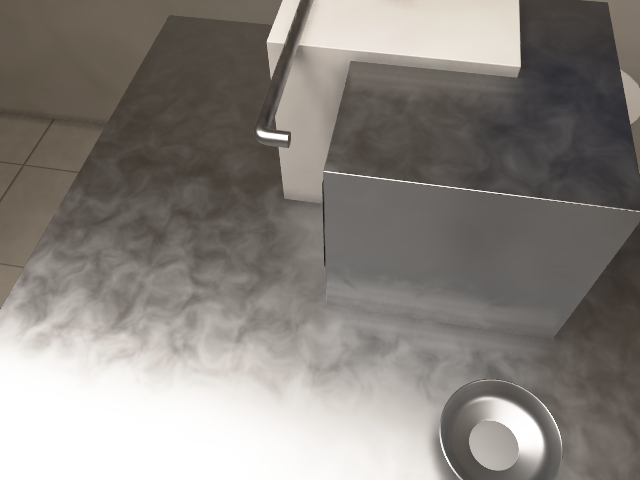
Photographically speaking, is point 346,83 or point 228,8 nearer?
point 346,83

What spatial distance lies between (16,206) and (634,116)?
2.273m

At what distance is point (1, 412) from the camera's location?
921mm

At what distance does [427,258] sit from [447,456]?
290 millimetres

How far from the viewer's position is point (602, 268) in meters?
0.785

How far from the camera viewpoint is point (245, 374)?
0.950 m

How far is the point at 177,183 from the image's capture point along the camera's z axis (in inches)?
47.22

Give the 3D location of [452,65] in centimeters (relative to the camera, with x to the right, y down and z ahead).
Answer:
(19.6, -25.9, 83.2)

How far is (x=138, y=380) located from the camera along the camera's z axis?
3.109 ft

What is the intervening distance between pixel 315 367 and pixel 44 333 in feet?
1.604

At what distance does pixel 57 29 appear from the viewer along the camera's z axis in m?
2.224

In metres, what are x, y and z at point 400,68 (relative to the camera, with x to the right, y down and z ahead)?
(0.121, -0.258, 0.845)

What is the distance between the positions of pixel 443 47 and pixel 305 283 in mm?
475

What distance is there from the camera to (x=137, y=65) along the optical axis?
2299 millimetres

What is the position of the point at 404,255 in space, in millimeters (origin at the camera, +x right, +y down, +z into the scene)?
(128, 23, 849)

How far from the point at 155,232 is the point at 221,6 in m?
1.198

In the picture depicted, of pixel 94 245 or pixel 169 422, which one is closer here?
pixel 169 422

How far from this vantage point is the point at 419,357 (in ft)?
3.154

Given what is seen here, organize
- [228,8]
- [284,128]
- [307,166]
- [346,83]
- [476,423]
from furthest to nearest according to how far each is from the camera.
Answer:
[228,8] → [307,166] → [284,128] → [476,423] → [346,83]

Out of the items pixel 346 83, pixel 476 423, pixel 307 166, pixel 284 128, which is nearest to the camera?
pixel 346 83

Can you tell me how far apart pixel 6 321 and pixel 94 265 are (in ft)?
0.584

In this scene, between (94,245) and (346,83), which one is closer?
(346,83)

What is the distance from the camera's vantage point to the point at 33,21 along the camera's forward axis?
7.263 feet
